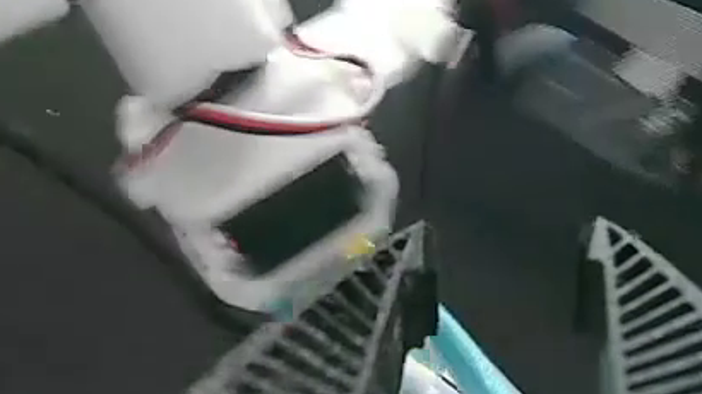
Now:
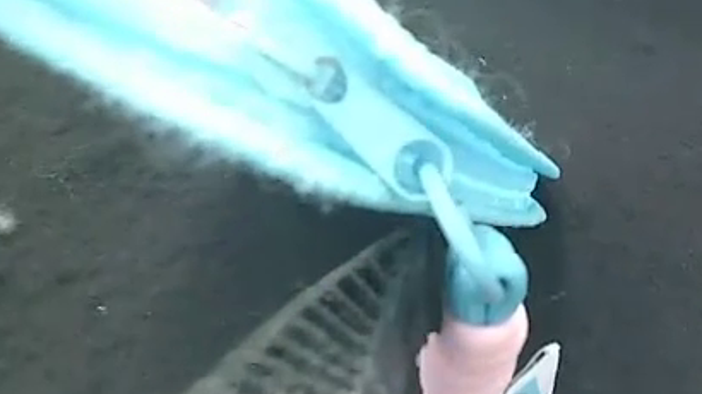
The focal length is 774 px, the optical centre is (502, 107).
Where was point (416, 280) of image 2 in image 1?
on the gripper
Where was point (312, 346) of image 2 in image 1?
on the gripper
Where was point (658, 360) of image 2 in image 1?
out of view
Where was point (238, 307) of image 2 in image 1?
out of view
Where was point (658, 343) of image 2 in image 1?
out of view
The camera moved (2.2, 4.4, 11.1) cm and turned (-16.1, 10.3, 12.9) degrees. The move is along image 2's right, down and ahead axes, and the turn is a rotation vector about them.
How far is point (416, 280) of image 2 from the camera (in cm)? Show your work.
Same point in image 1: it moves with the camera, so can't triangulate
Depth by eye ≈ 11.3 cm
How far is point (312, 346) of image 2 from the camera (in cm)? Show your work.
Same point in image 1: it moves with the camera, so can't triangulate
Depth by eye ≈ 9.3 cm
